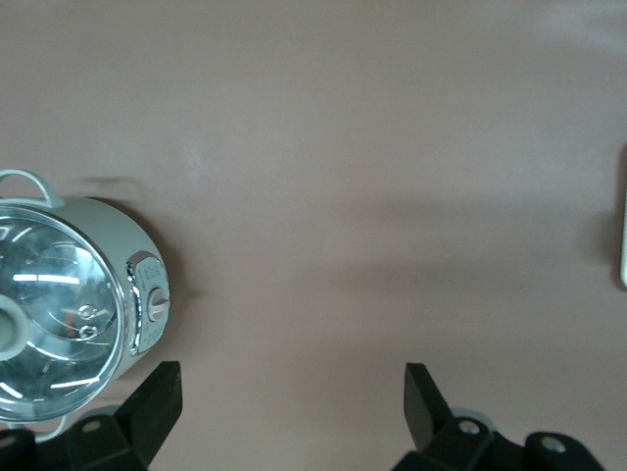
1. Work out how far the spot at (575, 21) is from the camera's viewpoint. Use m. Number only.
0.490
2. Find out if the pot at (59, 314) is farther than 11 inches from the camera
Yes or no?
yes
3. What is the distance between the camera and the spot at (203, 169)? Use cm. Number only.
51.5
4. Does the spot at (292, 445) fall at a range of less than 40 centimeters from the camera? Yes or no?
no
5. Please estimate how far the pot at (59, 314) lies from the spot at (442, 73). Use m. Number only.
0.582
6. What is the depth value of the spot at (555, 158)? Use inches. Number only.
20.3
